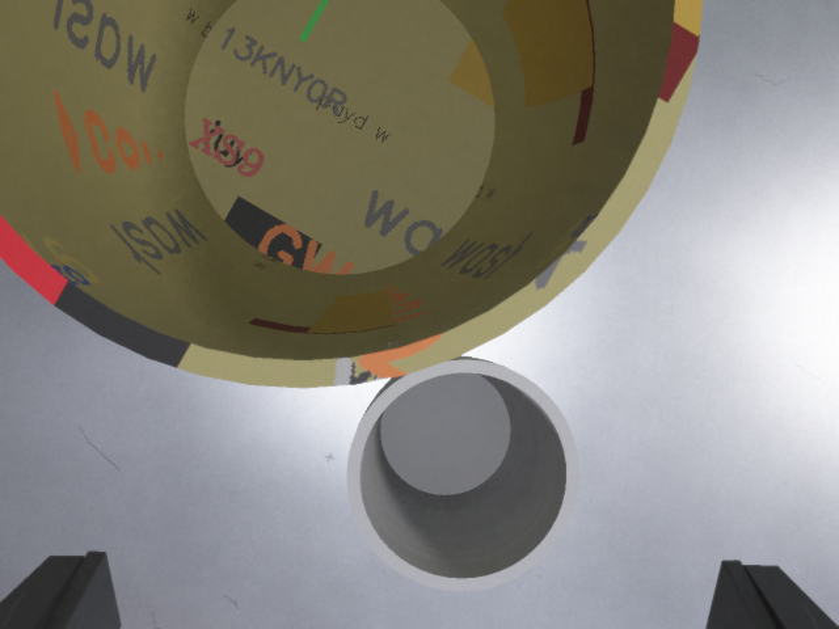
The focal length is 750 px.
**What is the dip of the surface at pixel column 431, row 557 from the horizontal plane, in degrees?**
87°

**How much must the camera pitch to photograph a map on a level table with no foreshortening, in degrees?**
3°

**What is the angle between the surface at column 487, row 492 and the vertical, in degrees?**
6°

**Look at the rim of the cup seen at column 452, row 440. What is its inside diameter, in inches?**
2 inches

